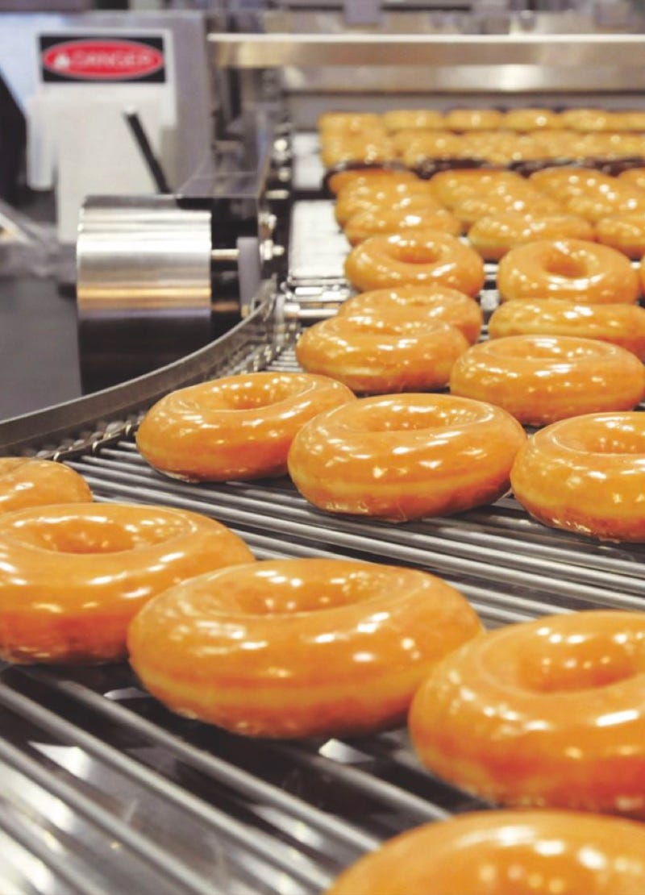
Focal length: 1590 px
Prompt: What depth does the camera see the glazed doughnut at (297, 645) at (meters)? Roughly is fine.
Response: 0.42

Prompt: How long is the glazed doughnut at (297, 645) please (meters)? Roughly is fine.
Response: 0.09

